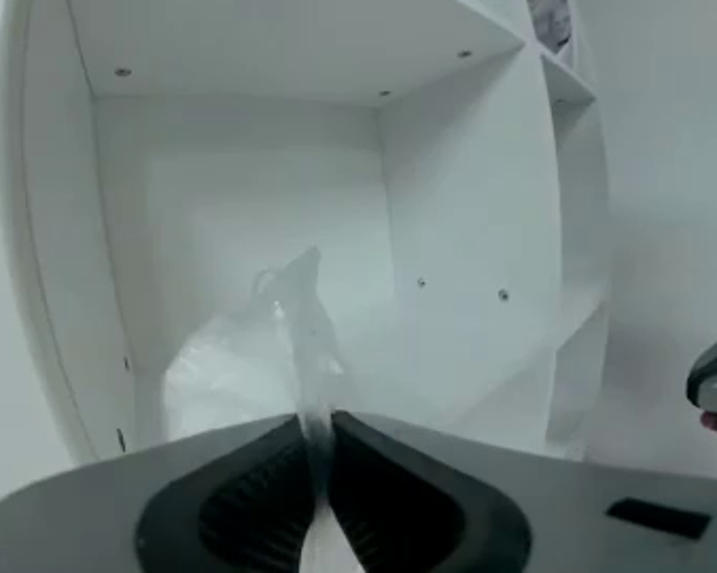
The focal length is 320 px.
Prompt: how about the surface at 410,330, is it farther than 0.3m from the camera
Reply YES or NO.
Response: YES

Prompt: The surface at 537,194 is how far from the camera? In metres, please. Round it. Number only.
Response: 0.31

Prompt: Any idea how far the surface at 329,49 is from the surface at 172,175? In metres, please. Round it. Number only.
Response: 0.20

